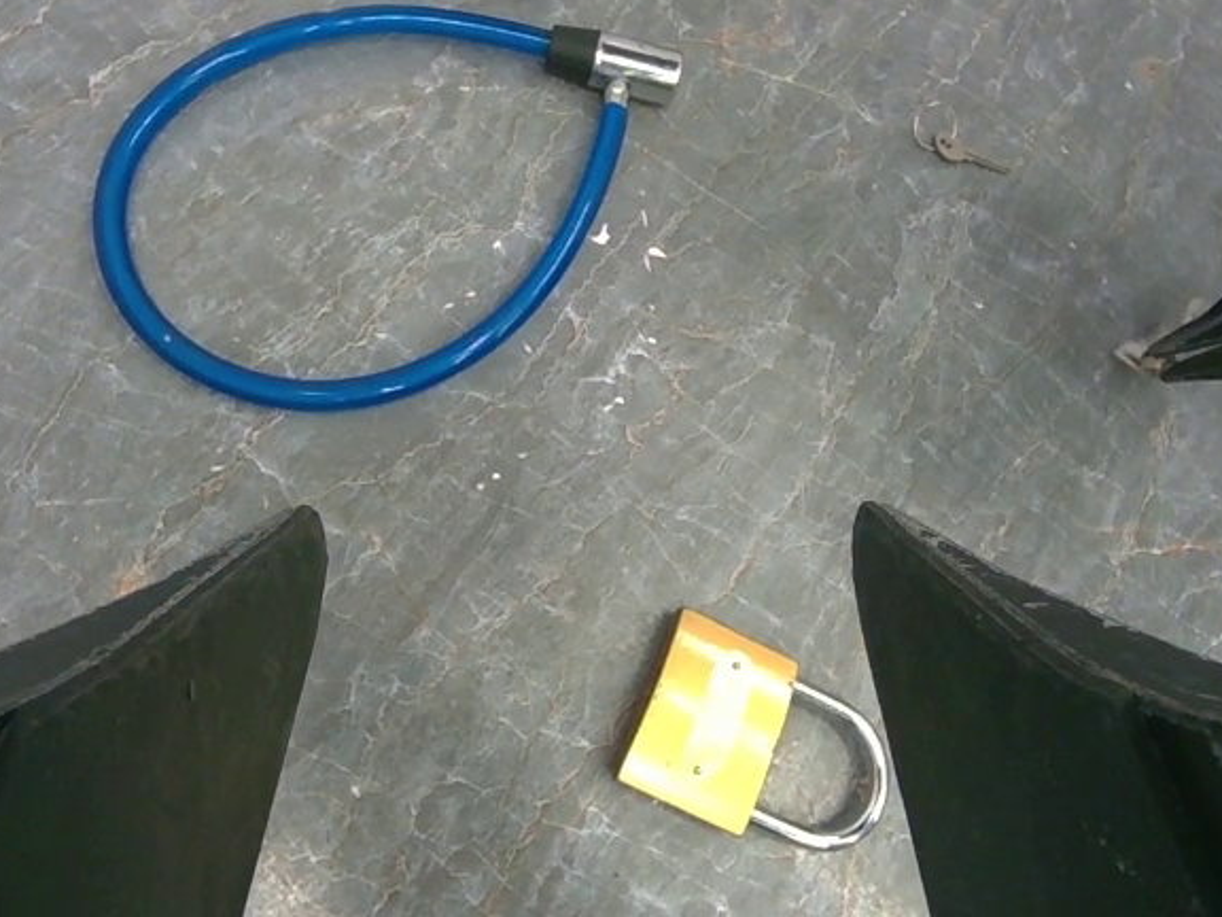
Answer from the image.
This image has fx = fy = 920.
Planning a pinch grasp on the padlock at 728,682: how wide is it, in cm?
5.8 cm
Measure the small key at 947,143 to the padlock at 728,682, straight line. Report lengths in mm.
295 mm
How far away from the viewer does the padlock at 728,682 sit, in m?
0.334 m
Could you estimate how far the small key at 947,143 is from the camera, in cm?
46.1 cm
